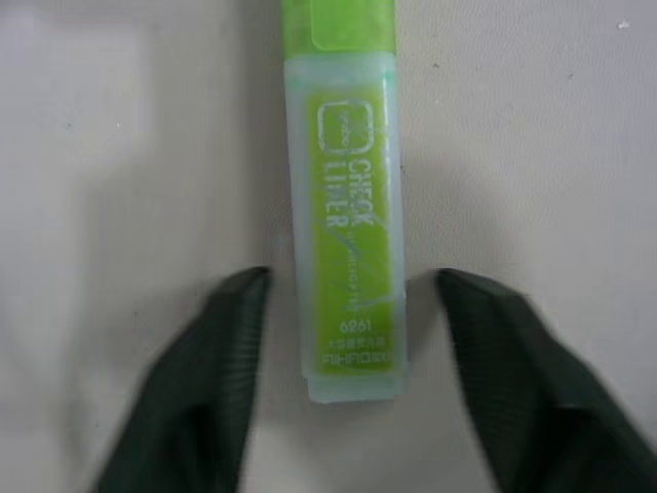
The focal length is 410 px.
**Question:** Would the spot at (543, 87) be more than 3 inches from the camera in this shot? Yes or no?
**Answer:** Yes.

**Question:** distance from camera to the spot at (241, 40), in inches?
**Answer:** 3.8 inches.

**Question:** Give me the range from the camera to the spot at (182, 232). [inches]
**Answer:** 4.0 inches.

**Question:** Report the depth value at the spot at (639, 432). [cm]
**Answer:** 6.1 centimeters.

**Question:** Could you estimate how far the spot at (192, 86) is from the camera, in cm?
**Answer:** 9.7 centimeters.

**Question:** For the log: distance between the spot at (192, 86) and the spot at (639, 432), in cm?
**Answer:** 11.1 centimeters.

